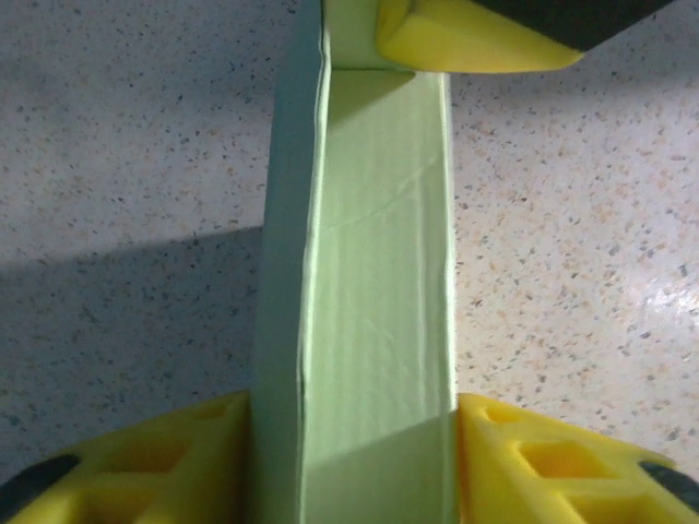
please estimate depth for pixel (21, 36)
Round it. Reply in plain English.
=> Estimated at 10 inches.
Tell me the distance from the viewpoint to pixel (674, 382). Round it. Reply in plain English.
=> 7 inches.
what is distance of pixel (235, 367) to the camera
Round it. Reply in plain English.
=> 7 inches, roughly.
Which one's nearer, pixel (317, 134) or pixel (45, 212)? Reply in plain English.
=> Pixel (317, 134) is the nearer one.
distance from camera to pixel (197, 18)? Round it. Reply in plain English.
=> 10 inches from the camera.
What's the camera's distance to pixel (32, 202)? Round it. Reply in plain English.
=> 9 inches, roughly.
